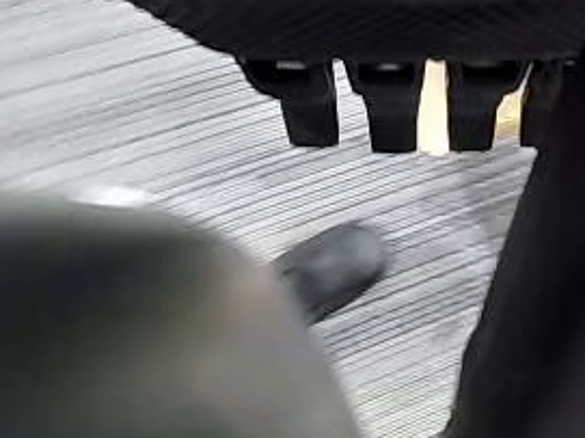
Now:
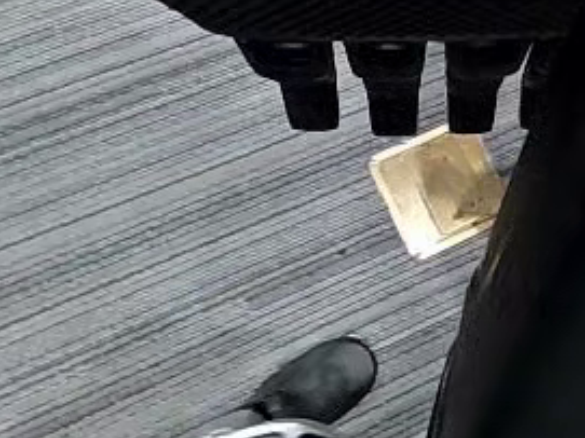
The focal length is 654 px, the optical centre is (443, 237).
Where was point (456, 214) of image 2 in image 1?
hidden
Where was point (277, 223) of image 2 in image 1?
hidden
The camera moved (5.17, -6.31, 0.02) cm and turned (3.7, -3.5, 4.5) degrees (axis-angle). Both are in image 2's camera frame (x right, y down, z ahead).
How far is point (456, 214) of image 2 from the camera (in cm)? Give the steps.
In image 1: hidden, so can't triangulate
Estimated depth ≈ 65.3 cm
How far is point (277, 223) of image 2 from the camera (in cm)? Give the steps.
In image 1: hidden, so can't triangulate
Estimated depth ≈ 62.7 cm
